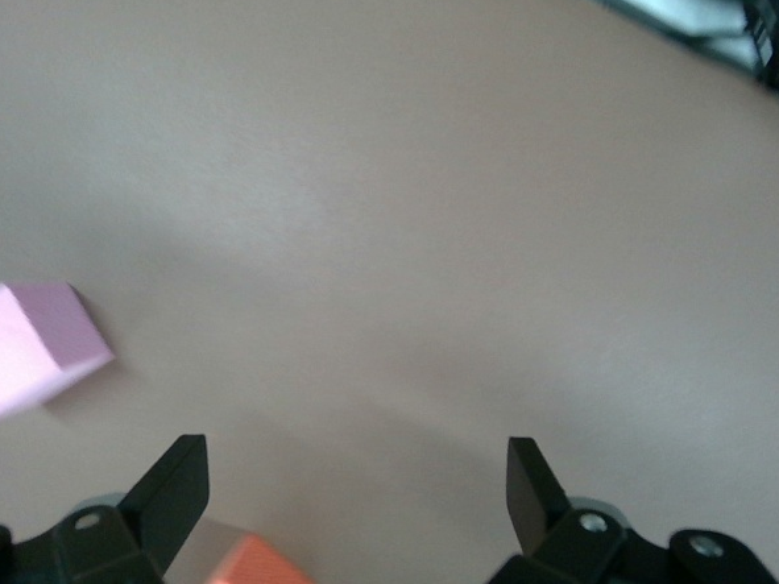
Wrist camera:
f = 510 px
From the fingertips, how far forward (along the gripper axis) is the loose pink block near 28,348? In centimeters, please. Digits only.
13.3
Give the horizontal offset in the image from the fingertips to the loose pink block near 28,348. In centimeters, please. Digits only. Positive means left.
+20.1
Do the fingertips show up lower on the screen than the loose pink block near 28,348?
yes
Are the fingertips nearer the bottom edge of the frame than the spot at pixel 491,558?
no
